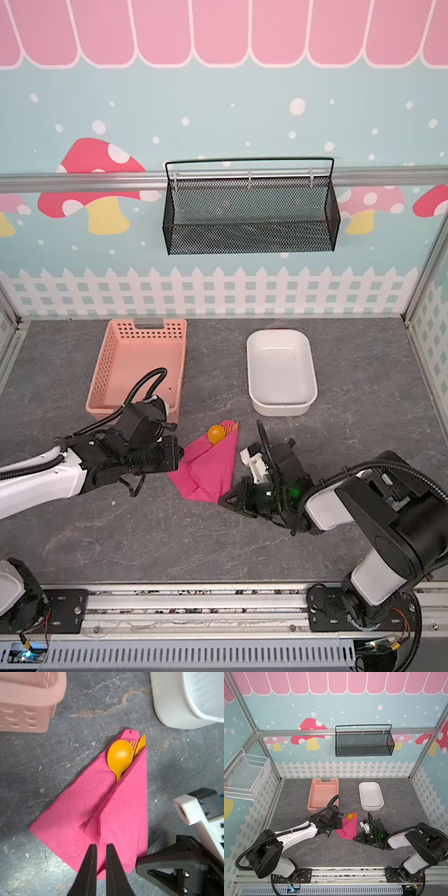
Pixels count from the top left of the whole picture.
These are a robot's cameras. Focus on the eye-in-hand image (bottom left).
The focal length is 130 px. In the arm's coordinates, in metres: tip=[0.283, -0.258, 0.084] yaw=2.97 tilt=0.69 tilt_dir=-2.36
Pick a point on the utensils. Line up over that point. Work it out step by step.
Utensils: at (125, 753)
Going straight down, the gripper lands at: (75, 827)
Gap right in the picture ≈ 0.067 m
Gap up in the picture ≈ 0.093 m
Picture right, in the arm's axes = (cos(yaw), sin(yaw)) = (cos(2.97), sin(2.97)) = (-0.985, 0.171)
Picture up, in the arm's axes = (-sin(yaw), cos(yaw)) = (-0.171, -0.985)
Move = gap right × picture right + gap up × picture up = 0.067 × (-0.985, 0.171) + 0.093 × (-0.171, -0.985) = (-0.082, -0.080) m
Target = tip + move = (0.283, -0.258) + (-0.082, -0.080) = (0.201, -0.338) m
Distance to move = √((-0.082)² + (-0.080)²) = 0.115 m
Already lined up (within 0.02 m)? 0.115 ≥ 0.02, so no
